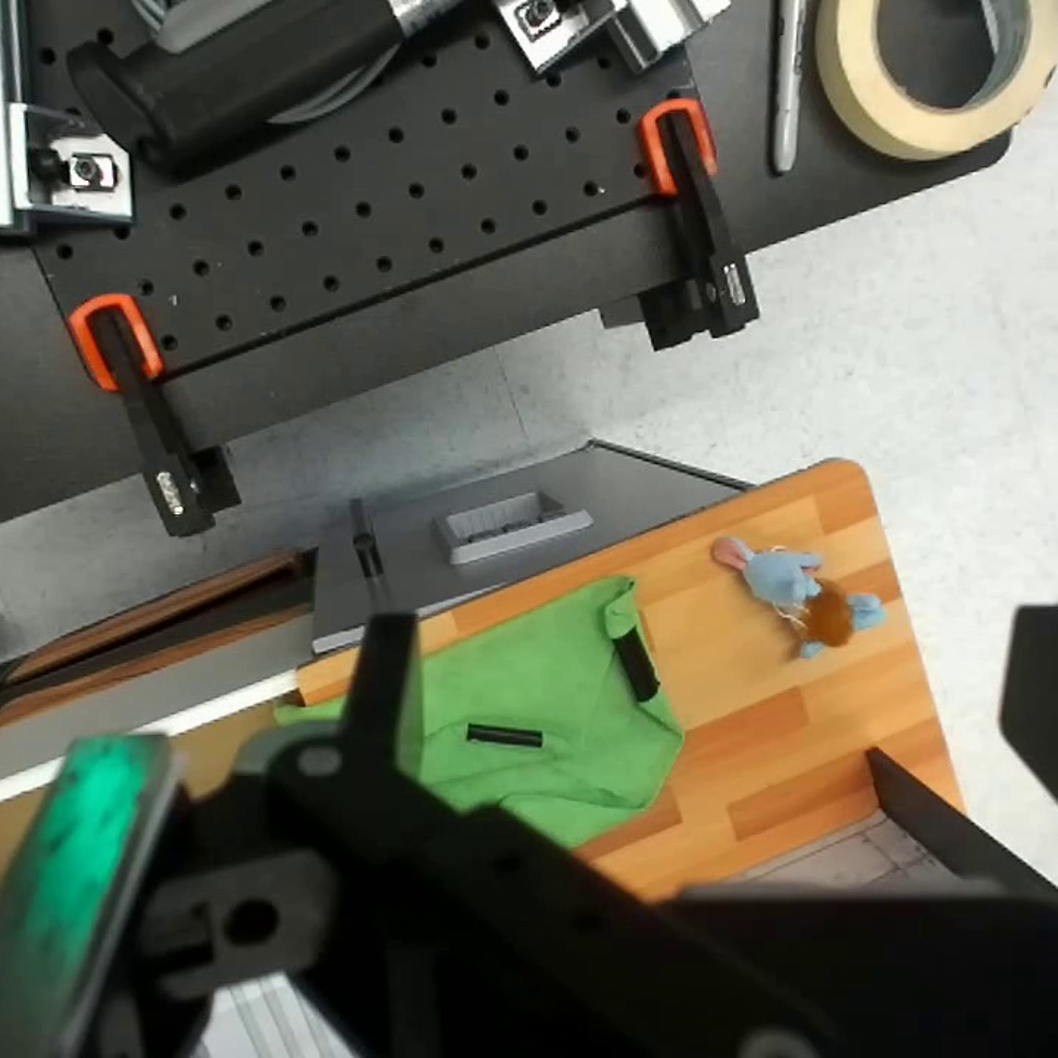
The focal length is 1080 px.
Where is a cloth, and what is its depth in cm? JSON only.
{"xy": [532, 678], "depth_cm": 68.6}
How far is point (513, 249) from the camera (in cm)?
53.4
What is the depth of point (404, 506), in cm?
119.8
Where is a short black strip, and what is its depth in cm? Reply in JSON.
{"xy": [631, 644], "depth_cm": 66.7}
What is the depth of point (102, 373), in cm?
49.3
